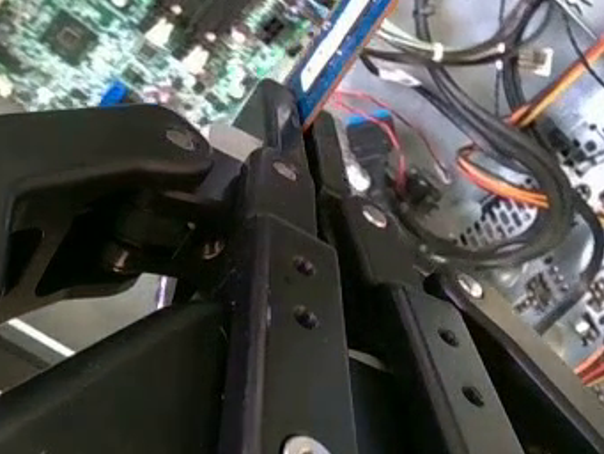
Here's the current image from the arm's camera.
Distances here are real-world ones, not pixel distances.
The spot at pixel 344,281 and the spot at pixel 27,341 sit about 16.1 cm from each other.
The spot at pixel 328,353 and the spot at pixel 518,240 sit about 27.1 cm from each other.
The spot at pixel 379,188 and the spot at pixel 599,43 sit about 10.9 cm from each other.
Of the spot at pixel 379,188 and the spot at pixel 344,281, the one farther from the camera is the spot at pixel 379,188.
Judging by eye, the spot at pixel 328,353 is 8.1 cm from the camera.
